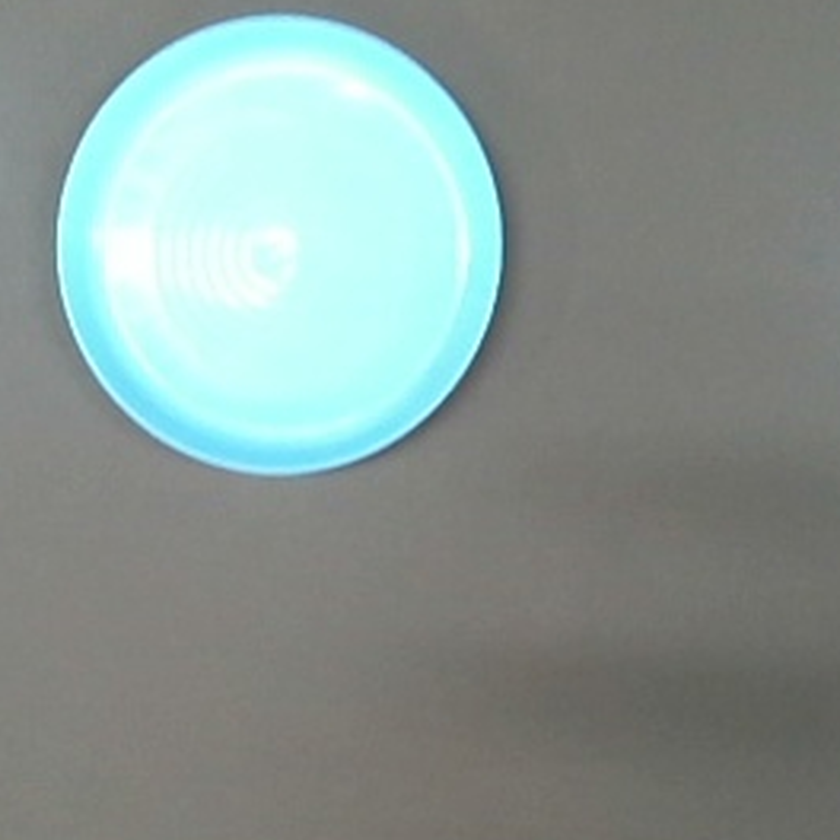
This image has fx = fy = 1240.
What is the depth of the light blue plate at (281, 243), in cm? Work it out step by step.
Actual span ≈ 18.8 cm
Opposite edges: (281, 14), (281, 475)
Span in the image = 475 − 14 = 461 px
Distance = focal length × actual span / span in the image = 1240 × 18.8 / 461 = 50.6 cm
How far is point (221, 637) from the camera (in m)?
0.554
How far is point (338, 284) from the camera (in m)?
0.524
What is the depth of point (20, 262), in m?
0.536
